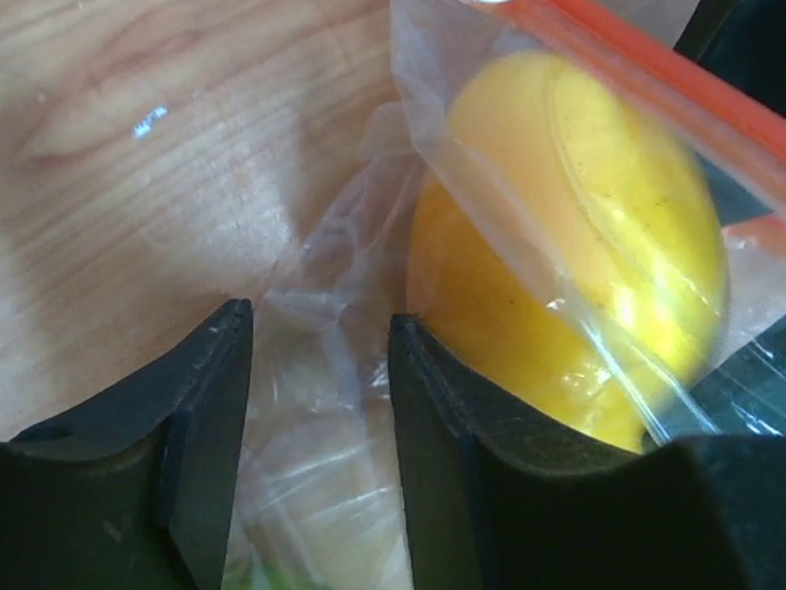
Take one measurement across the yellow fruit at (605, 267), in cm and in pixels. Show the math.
Physical span: about 6.1 cm
Edge pixels: (435, 161), (715, 336)
Apparent span = sqrt((715 - 435)^2 + (336 - 161)^2) = 330 px
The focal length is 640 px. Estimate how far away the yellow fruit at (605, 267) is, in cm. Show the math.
Depth = focal length * physical span / apparent span = 640 * 6.1 / 330 = 11.8 cm
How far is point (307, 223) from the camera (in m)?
0.159
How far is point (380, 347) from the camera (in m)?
0.164
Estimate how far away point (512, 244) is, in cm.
12.0
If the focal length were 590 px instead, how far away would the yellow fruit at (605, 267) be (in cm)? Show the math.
Depth = focal length * physical span / apparent span = 590 * 6.1 / 330 = 10.9 cm
